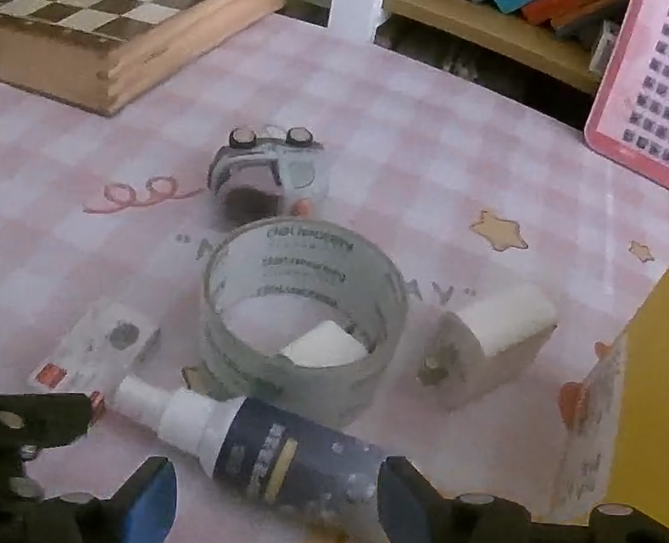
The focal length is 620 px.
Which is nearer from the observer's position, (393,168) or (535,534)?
(535,534)

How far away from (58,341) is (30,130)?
175mm

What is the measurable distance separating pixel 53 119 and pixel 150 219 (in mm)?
121

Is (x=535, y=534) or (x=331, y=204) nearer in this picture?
(x=535, y=534)

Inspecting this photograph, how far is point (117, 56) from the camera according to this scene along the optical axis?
35.9 centimetres

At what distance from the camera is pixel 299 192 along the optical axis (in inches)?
12.22

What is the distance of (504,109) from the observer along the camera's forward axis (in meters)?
0.492

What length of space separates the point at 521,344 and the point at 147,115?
0.892 feet

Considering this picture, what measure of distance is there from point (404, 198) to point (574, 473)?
0.633 ft

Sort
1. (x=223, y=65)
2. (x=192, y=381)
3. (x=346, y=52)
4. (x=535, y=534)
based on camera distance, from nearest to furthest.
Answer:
(x=535, y=534) < (x=192, y=381) < (x=223, y=65) < (x=346, y=52)

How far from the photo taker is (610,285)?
1.190 ft

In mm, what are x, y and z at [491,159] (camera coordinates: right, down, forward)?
(110, -79, 431)

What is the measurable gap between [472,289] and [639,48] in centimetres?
28.0

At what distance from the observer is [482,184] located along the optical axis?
0.407 m

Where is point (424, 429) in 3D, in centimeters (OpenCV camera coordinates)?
(3.9, 6.7, 26.5)

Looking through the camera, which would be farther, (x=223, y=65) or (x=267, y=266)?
(x=223, y=65)

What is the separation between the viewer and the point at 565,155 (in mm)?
460

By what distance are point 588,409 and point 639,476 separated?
0.300 ft

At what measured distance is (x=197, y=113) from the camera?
0.403 m

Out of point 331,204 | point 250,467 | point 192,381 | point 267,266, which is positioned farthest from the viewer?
point 331,204

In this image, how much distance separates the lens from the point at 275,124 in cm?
40.7

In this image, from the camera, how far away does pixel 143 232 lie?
31.5 centimetres

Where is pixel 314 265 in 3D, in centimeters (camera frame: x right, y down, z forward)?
(-0.9, -0.3, 29.2)
